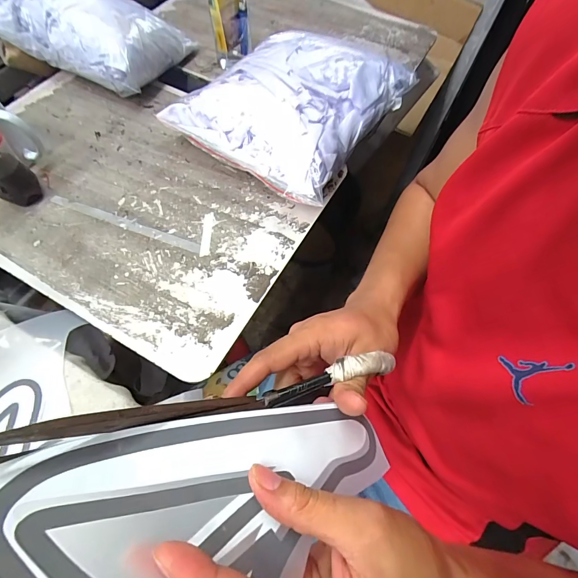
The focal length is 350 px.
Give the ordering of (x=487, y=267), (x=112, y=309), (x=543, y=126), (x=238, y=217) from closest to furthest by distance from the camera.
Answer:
(x=543, y=126) → (x=487, y=267) → (x=112, y=309) → (x=238, y=217)

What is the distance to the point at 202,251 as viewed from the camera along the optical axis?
1.538ft

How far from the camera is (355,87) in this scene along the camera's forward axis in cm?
51.4

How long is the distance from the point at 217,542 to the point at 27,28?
2.497ft

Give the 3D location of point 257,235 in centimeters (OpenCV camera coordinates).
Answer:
(-4.3, -7.5, 48.1)

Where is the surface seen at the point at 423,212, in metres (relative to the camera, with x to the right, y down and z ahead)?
(0.151, -0.086, 0.385)

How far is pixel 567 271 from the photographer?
21.9cm

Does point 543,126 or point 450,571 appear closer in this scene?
point 450,571

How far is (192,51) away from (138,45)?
133 millimetres

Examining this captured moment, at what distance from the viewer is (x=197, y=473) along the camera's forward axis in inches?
6.77

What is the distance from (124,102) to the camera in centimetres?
58.8

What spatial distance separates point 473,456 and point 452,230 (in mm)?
219

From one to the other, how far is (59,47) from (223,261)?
44.2cm

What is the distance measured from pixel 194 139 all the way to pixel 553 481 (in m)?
0.546

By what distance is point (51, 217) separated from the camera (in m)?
0.483

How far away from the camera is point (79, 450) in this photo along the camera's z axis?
0.154 metres

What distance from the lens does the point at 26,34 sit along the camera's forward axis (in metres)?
0.555

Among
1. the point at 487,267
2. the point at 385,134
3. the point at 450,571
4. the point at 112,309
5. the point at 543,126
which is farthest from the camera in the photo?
the point at 385,134

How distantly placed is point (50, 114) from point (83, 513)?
654mm

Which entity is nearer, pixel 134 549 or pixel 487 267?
pixel 134 549

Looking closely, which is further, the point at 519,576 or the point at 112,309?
the point at 112,309

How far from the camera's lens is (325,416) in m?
0.224

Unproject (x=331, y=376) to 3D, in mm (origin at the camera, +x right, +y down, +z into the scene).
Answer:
(29, 58, 232)
